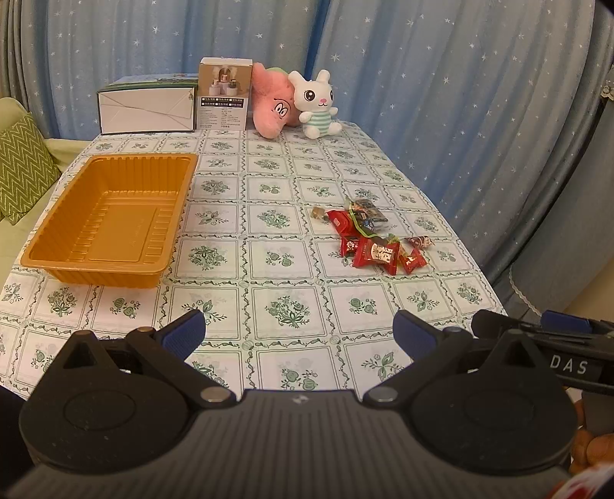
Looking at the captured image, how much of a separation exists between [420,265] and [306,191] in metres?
0.253

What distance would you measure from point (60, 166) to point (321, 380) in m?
1.396

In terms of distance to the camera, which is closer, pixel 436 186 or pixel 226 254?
pixel 226 254

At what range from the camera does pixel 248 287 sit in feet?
1.185

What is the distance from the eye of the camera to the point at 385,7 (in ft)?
2.166

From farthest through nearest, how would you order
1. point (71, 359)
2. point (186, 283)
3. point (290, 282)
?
point (290, 282)
point (186, 283)
point (71, 359)

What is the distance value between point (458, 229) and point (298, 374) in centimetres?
126.5

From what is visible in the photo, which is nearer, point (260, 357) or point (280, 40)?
point (260, 357)

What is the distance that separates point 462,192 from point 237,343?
1.227 m

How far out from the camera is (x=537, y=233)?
3.318 feet

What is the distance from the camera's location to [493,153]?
0.985 m

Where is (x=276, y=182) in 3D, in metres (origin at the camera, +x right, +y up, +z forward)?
(-0.044, 0.118, 0.552)

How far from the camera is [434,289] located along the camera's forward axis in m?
0.412

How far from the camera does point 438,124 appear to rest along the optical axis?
3.020ft

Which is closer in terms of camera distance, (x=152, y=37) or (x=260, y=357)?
(x=260, y=357)

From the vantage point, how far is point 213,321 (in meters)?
0.317

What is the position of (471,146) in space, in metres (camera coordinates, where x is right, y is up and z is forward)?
(0.713, 0.401, 0.988)

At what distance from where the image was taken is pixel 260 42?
784mm

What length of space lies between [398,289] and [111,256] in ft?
1.384

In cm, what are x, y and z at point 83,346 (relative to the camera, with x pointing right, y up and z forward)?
(-7.2, -3.4, 7.0)

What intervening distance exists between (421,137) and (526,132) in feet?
1.626

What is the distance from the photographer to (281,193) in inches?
20.74

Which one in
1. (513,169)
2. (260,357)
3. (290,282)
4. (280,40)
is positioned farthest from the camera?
(513,169)
